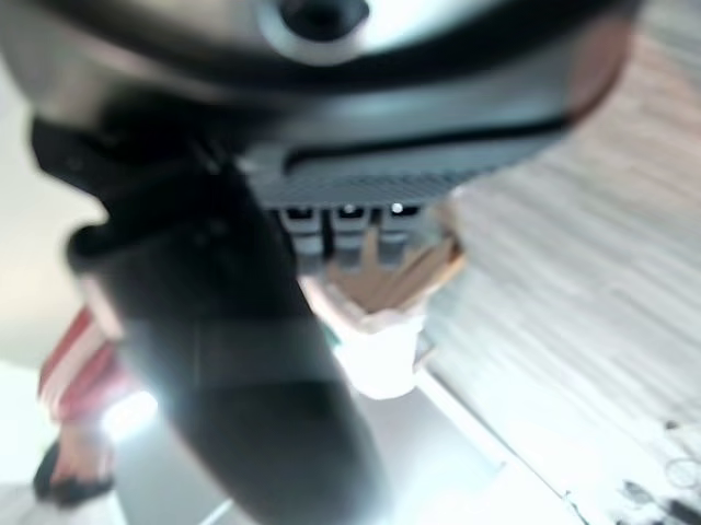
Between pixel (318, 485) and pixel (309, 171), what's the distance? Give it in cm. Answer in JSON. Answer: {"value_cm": 6.9}
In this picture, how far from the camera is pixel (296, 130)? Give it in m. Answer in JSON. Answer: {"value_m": 0.062}
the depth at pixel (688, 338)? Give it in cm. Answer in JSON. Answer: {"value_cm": 100.9}
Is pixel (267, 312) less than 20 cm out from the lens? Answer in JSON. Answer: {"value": true}
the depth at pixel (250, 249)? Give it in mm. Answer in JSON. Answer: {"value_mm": 63}
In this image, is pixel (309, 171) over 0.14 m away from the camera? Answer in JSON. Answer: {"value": false}
